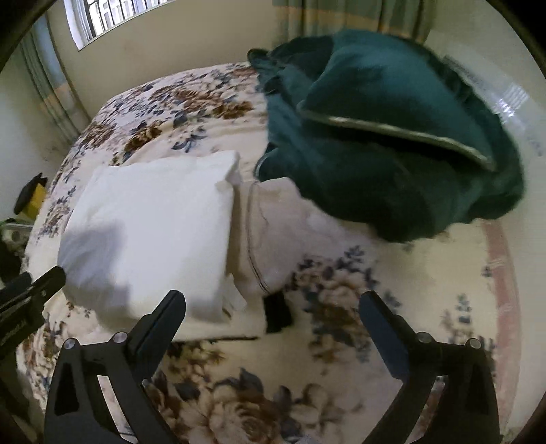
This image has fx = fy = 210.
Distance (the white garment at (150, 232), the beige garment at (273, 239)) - 12.0 cm
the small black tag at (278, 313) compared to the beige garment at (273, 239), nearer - the beige garment
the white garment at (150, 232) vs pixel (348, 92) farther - pixel (348, 92)
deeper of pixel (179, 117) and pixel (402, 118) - pixel (179, 117)
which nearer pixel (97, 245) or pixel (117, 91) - pixel (97, 245)
